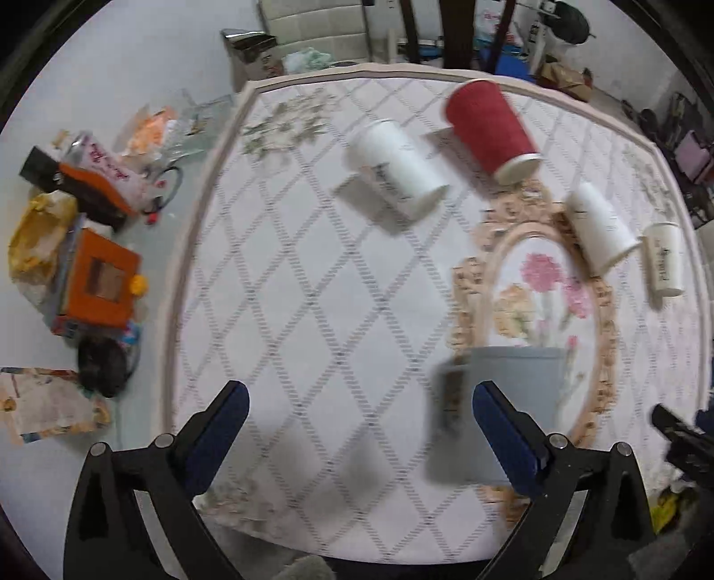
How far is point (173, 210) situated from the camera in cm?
33.2

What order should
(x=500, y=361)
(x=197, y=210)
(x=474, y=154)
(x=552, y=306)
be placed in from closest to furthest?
(x=500, y=361) → (x=552, y=306) → (x=474, y=154) → (x=197, y=210)

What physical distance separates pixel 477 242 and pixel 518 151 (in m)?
0.111

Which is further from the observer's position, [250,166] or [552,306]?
[250,166]

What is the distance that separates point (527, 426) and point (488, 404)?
0.022 metres

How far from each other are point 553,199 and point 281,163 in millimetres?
347

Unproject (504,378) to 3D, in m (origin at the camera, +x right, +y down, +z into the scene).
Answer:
(0.101, 0.053, 0.166)

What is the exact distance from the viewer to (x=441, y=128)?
11.69 inches

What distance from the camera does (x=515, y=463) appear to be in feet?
0.224

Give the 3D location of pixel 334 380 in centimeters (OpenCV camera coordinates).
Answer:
(-2.4, 7.3, 24.9)

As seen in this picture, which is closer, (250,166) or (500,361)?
(500,361)

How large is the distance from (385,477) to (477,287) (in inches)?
8.02

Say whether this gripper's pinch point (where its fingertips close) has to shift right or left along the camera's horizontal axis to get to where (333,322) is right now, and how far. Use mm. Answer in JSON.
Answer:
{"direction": "left", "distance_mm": 25}

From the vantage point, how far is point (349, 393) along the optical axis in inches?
9.62

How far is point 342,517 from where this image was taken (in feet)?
0.706

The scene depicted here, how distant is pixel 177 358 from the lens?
274 mm

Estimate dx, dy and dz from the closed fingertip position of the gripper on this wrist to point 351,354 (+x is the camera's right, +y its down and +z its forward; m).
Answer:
(-0.007, 0.014, 0.121)

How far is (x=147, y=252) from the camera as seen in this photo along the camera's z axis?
324 mm

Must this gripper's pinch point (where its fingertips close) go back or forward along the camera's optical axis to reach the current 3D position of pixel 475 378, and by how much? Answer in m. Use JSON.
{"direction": "forward", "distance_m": 0.046}

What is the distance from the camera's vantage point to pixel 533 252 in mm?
249

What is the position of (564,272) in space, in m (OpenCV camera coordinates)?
(0.226, -0.033, 0.239)

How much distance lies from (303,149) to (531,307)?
33.0cm

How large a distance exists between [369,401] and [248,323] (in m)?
0.147

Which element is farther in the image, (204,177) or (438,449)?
(204,177)

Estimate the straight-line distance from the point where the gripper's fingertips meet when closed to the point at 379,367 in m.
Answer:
0.120

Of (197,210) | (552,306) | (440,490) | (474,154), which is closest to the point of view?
(440,490)

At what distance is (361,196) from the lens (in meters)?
0.286
